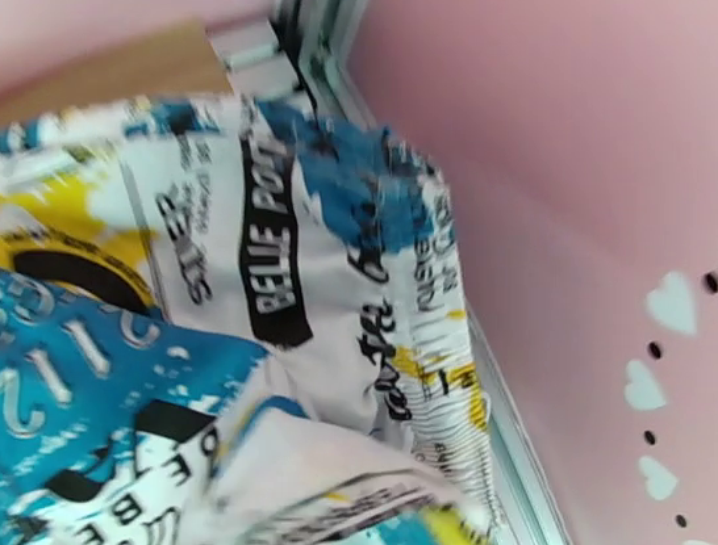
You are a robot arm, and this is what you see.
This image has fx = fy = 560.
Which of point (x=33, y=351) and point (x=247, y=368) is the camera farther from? Point (x=247, y=368)
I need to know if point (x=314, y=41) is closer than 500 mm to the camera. Yes
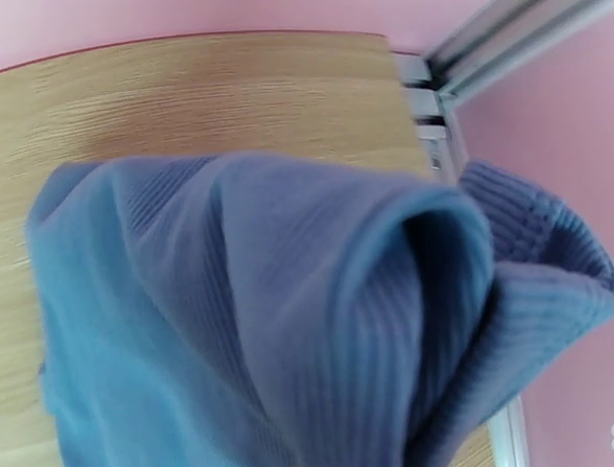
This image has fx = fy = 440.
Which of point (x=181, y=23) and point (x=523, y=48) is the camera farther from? Point (x=523, y=48)
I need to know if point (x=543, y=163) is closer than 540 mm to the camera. Yes
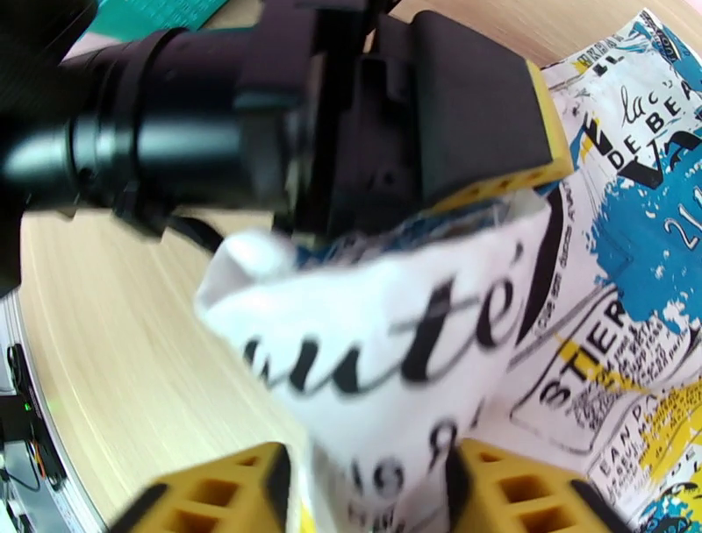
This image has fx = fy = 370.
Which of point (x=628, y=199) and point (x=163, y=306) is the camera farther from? Point (x=163, y=306)
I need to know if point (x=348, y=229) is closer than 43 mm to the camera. No
